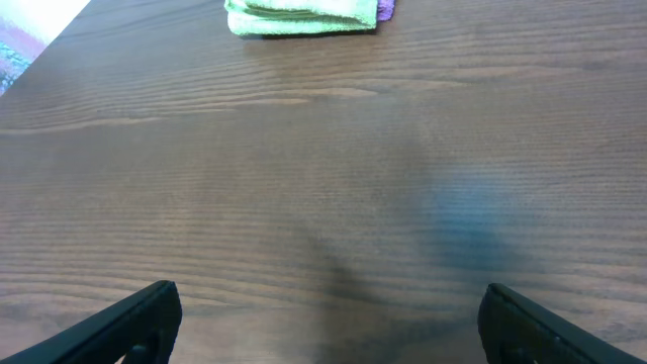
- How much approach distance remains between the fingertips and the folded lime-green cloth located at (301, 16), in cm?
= 29.4
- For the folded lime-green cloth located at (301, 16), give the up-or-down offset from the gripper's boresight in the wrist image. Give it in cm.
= 7.7 up
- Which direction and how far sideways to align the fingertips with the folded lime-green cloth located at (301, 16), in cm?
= 2.4 left
